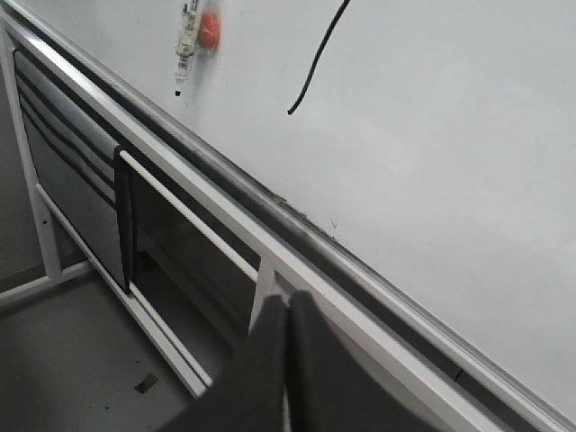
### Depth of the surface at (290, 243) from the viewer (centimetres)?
It's about 39.4 centimetres away.

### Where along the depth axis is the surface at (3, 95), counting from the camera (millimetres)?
Its depth is about 888 millimetres.

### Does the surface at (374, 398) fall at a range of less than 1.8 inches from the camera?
no

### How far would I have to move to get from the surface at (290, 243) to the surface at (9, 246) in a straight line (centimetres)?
roughly 102.0 centimetres

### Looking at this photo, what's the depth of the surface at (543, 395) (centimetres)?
Estimated at 25.7 centimetres.

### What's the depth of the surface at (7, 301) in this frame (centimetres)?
120.8 centimetres.

